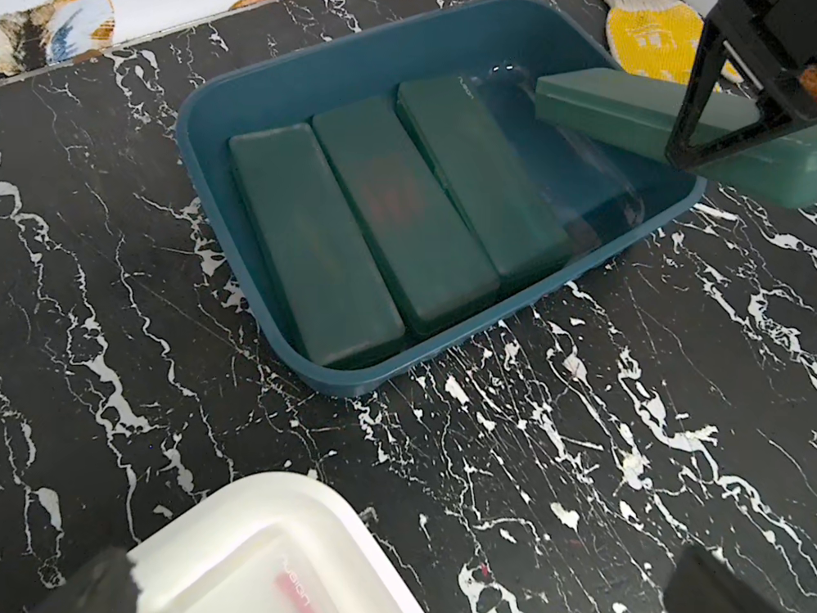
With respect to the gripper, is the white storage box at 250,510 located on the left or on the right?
It's left for the white storage box at 250,510.
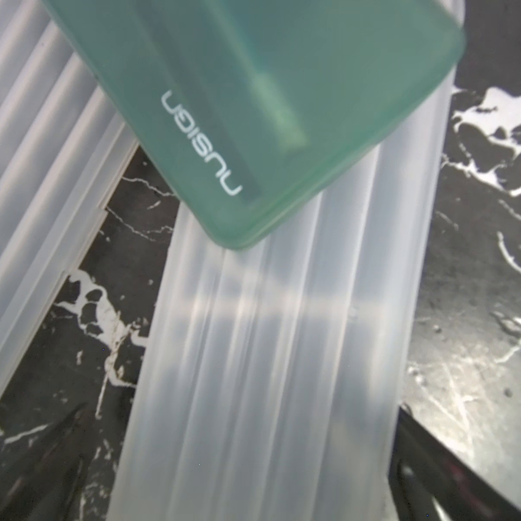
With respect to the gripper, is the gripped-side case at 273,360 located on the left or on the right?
It's right for the gripped-side case at 273,360.
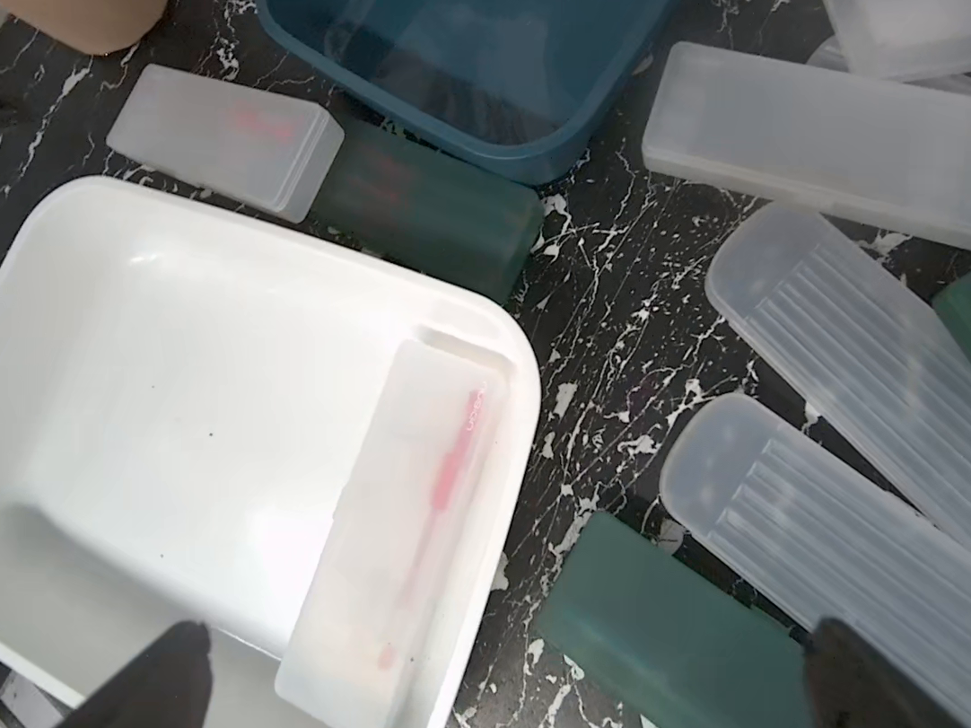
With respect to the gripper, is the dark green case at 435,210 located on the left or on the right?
It's left for the dark green case at 435,210.
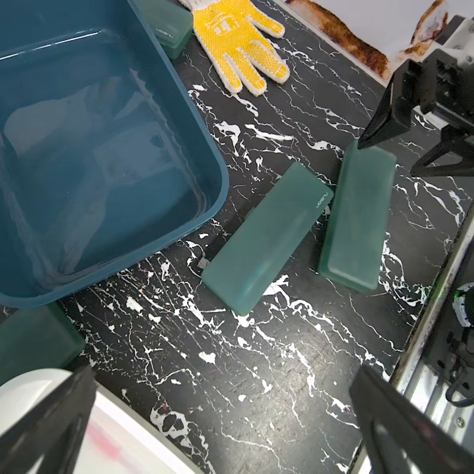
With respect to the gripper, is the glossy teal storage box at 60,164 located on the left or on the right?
It's left for the glossy teal storage box at 60,164.
